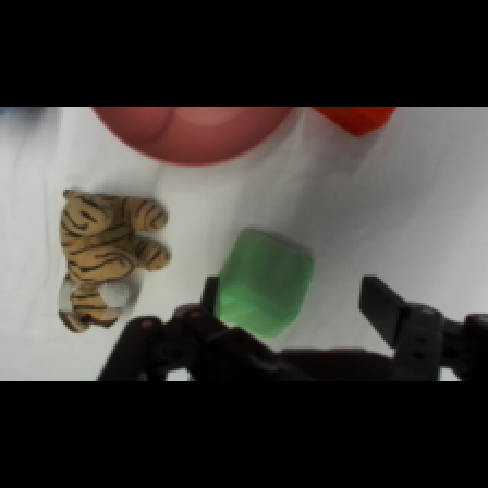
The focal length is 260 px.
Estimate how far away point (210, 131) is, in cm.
23.8
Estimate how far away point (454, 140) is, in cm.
23.1
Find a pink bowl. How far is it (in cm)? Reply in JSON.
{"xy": [190, 131], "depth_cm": 23.7}
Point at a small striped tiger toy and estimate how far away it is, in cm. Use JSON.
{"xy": [103, 255], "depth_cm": 21.9}
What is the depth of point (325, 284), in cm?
26.6
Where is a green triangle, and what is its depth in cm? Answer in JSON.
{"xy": [264, 282], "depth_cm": 22.6}
